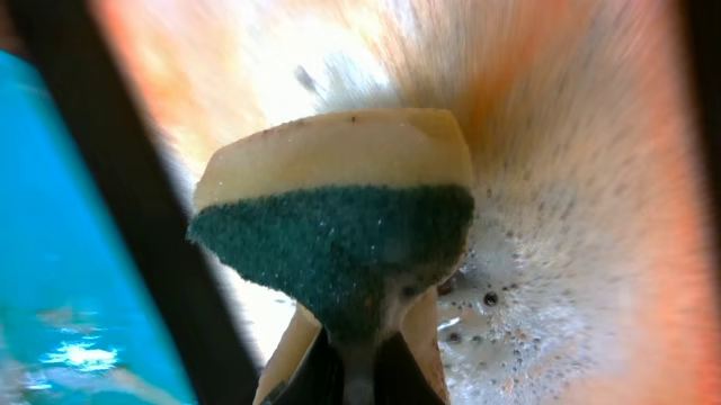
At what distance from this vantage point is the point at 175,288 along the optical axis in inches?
6.38

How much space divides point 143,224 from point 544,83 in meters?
0.161

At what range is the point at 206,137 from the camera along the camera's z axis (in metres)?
0.136

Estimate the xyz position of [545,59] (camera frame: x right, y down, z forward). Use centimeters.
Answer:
(5.6, -4.3, 10.9)

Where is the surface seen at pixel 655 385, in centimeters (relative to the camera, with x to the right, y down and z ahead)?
(10.7, 6.6, 13.0)

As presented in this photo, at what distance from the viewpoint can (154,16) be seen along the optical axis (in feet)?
0.415

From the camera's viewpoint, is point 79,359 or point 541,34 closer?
point 541,34

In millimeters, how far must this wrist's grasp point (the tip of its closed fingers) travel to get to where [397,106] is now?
72

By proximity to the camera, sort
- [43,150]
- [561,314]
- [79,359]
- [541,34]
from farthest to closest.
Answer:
[79,359] → [43,150] → [561,314] → [541,34]

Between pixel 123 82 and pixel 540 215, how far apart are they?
0.157m

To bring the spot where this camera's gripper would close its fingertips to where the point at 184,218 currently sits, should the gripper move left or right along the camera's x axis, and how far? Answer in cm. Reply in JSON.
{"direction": "left", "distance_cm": 7.1}

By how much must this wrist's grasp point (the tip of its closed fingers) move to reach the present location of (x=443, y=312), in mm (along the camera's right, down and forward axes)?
(33, 8, 45)

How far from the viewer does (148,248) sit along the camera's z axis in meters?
0.159

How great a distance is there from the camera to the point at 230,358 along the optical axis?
0.546ft

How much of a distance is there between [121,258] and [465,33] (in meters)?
0.174

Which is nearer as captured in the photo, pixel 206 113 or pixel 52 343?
pixel 206 113

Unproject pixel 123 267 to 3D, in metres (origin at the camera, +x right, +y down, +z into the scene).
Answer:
(-0.110, 0.031, 0.171)

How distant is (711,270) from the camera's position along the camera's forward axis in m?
0.116

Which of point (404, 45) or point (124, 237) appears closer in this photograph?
point (404, 45)

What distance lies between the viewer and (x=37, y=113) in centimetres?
15.6

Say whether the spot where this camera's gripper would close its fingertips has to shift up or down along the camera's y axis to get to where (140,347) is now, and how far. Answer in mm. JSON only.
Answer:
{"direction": "down", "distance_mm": 39}

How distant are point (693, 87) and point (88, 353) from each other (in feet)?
0.913

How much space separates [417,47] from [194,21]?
0.077 meters

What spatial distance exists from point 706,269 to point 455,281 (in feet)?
0.257

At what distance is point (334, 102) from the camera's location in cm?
12.4

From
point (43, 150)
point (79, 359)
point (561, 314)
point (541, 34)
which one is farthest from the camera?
point (79, 359)

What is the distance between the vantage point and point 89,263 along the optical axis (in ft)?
0.571
